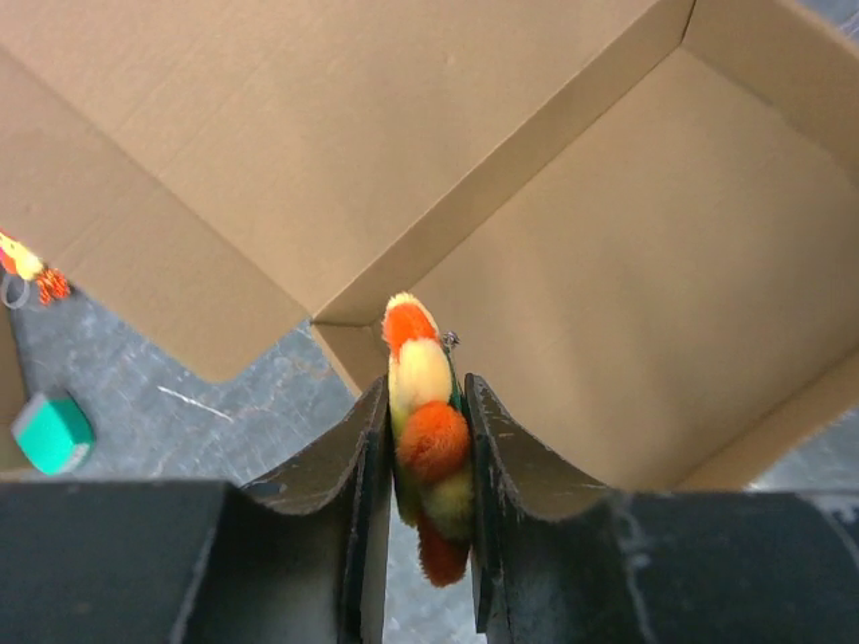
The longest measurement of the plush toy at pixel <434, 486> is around 6 cm.
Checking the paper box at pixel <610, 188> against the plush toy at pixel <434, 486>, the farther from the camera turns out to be the paper box.
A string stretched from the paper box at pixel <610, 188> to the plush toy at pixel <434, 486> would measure 24 cm.
